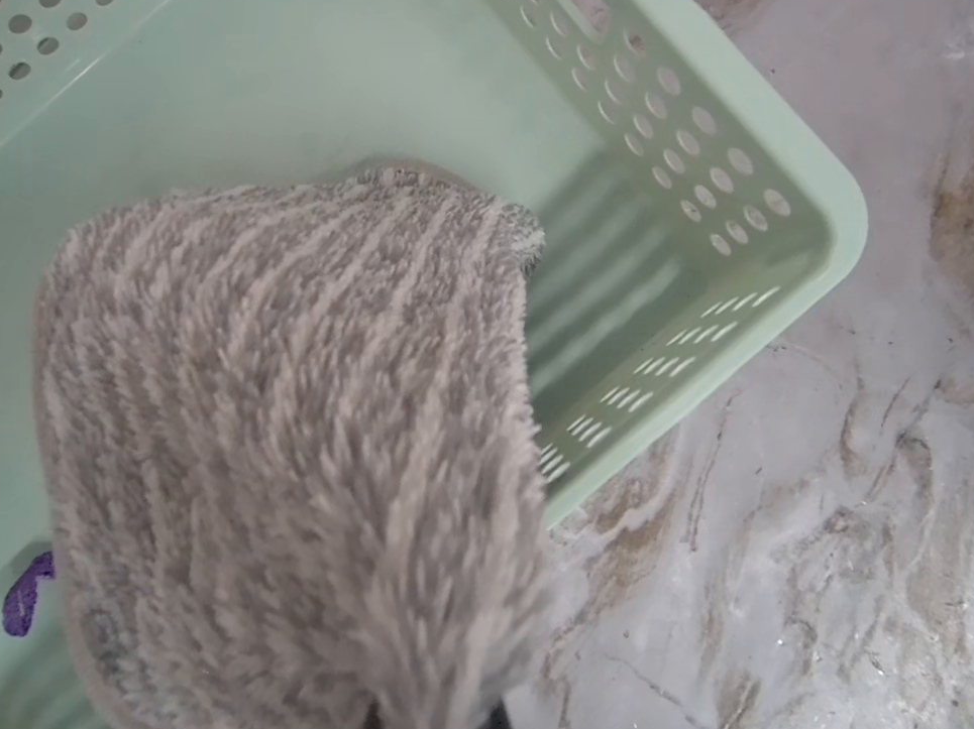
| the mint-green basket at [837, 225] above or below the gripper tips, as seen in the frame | above |
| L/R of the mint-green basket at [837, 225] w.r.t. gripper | right |
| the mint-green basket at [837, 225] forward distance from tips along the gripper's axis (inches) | 3.9 |
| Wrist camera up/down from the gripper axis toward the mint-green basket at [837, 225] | up |
